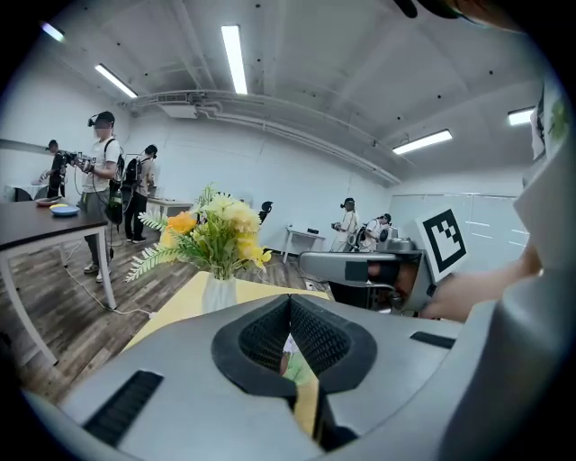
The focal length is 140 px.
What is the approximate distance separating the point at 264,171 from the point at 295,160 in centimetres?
90.3

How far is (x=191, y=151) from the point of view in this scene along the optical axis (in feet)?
9.751

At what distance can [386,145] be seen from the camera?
2.663 meters

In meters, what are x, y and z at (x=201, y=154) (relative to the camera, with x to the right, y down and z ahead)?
(-2.364, -1.962, 3.041)

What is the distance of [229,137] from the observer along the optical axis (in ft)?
10.212

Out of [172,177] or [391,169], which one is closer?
[172,177]

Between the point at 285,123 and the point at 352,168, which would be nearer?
the point at 285,123

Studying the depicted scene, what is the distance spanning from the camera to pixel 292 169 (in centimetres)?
349.0

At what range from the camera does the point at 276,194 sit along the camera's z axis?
137.32 inches

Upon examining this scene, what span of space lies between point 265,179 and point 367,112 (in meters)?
3.239

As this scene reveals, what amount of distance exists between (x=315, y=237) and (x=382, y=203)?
2751 mm

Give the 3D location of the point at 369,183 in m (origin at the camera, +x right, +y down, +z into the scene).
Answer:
(2.583, -1.420, 3.917)

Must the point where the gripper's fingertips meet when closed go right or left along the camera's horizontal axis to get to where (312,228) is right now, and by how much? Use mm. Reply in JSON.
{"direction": "right", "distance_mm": 643}

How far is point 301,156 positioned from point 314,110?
1336mm

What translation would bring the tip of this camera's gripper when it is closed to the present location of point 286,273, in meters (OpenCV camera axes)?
(-0.058, 0.867, 2.531)

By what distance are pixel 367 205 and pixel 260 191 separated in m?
3.283

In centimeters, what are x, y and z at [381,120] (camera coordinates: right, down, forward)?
(242.2, -282.6, 263.0)

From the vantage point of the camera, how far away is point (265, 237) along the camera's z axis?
3551 millimetres

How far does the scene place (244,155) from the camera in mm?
3247

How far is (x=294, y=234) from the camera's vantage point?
3663 millimetres

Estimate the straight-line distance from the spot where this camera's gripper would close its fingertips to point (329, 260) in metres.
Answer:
0.047

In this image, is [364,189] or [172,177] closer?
[172,177]

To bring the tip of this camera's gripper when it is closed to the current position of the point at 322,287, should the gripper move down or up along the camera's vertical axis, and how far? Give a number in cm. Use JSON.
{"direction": "down", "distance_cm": 108.6}

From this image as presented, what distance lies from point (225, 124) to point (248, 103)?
3.161ft

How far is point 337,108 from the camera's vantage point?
277.7 cm
